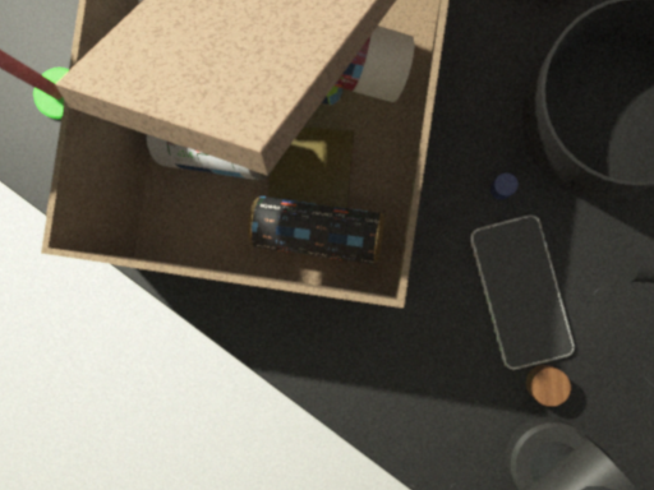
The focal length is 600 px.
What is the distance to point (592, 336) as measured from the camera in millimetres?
614

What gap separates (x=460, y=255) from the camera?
0.63m

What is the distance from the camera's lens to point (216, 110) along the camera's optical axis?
39.9 centimetres

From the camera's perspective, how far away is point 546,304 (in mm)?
613

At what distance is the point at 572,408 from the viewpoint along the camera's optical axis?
611mm

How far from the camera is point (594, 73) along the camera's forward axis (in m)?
0.63

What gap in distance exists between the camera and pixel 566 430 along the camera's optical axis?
0.58 meters

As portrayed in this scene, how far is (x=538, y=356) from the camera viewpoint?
0.61 metres

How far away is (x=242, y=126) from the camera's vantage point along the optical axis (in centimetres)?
38.7

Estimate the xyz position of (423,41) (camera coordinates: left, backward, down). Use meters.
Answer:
(-0.103, -0.652, -0.216)

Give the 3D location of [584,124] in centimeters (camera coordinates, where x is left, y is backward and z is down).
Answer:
(-26.7, -62.7, -12.4)

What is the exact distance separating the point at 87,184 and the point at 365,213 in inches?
10.25

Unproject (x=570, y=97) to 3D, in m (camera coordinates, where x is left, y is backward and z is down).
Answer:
(-0.254, -0.630, -0.153)
